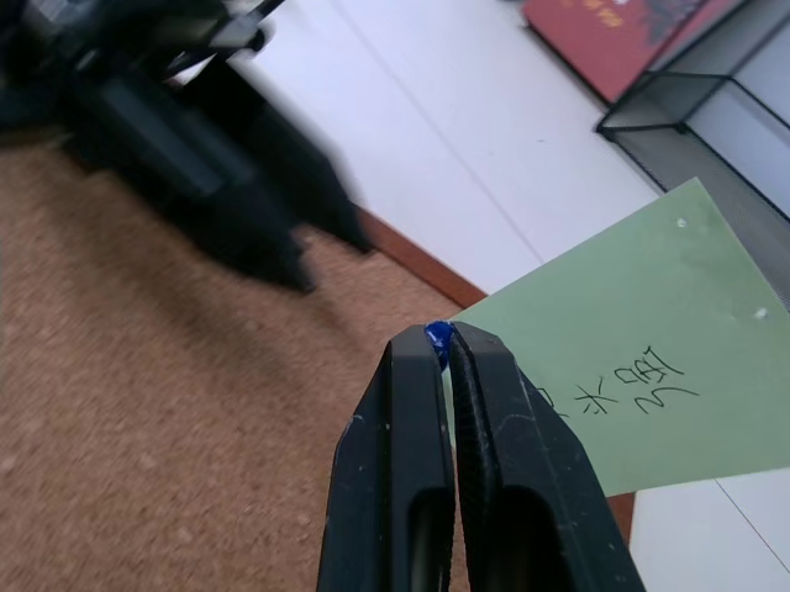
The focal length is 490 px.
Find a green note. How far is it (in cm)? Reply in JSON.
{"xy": [651, 332], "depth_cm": 11.7}
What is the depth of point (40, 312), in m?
0.160
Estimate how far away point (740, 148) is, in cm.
56.3
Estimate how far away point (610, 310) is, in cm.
12.2
